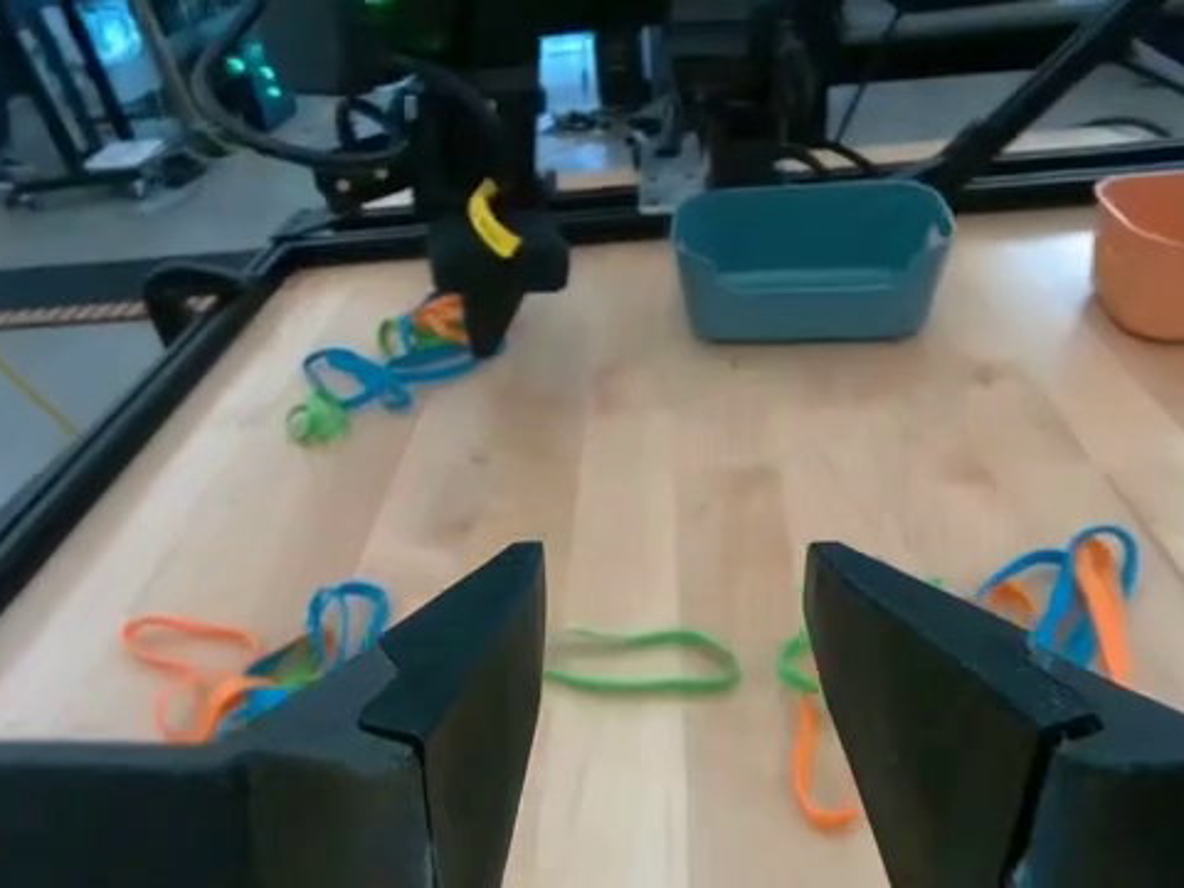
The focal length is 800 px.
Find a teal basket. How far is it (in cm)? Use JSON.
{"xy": [812, 260], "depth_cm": 51.2}
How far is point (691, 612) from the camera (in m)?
0.31
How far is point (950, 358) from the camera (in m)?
0.43
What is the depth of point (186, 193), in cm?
367.5
